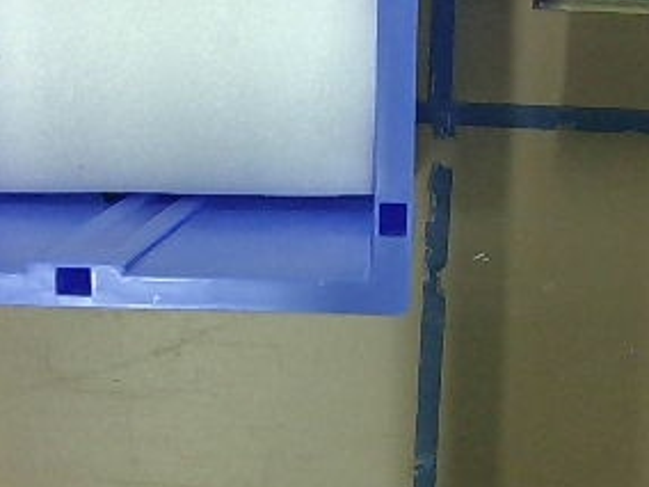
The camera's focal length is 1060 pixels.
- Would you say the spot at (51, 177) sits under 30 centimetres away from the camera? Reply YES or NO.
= NO
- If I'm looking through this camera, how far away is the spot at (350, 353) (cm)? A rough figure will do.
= 47
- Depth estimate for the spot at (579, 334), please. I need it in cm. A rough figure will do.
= 45
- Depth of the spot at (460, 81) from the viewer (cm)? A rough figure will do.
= 44
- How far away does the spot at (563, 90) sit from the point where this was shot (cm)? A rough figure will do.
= 43
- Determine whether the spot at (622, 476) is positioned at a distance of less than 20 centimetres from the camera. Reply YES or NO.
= NO
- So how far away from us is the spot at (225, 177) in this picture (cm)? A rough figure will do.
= 42
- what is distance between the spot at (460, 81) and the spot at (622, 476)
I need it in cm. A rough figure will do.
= 19
